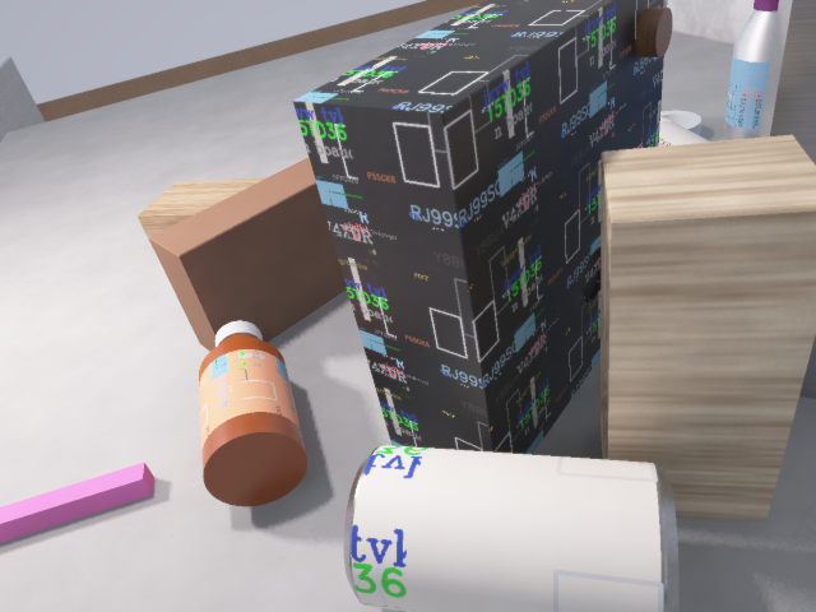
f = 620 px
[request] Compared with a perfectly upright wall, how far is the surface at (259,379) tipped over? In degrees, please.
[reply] 59
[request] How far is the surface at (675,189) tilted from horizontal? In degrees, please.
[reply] 0
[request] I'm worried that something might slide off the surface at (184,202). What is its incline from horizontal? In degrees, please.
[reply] 0
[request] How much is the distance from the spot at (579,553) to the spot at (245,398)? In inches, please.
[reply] 7
